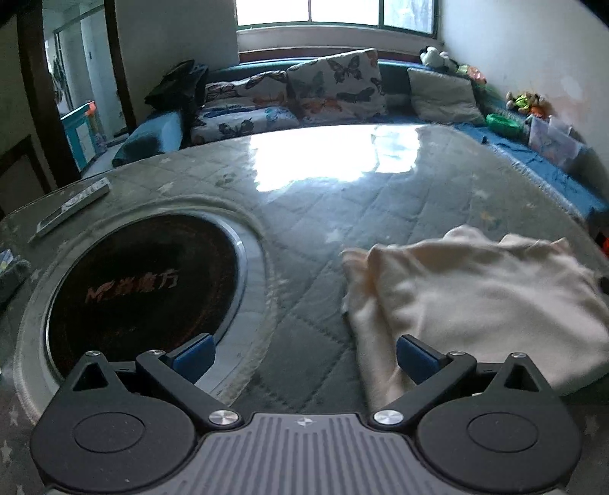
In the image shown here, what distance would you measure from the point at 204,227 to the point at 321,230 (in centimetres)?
12.7

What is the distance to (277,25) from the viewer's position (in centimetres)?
170.9

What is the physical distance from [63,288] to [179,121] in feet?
4.462

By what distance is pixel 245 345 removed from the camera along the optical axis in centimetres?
19.0

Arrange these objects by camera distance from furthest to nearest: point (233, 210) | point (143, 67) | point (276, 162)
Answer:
point (143, 67) → point (276, 162) → point (233, 210)

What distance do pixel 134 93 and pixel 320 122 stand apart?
4.049 feet

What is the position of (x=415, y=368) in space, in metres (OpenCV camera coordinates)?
(0.049, 0.044, 0.113)

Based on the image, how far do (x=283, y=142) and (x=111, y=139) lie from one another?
3.732 metres

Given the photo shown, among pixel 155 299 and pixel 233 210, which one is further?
pixel 233 210

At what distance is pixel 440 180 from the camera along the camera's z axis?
346 mm

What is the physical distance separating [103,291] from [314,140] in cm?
38.8

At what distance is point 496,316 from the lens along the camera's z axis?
0.545 ft

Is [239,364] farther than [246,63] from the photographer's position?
No

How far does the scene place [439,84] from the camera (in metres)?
1.549

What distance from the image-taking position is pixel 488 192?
0.328 metres

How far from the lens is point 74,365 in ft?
0.564

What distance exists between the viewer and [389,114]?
1.626m

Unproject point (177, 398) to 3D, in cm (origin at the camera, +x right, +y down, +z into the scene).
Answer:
(-3.5, 3.6, 6.6)

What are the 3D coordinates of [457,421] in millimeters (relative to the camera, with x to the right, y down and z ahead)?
(36, 36, 53)

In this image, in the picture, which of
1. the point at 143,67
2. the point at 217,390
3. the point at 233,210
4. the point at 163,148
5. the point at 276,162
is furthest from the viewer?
the point at 143,67

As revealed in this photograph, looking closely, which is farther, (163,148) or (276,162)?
(163,148)

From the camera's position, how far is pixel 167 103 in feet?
4.097

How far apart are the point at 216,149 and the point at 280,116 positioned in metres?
1.129
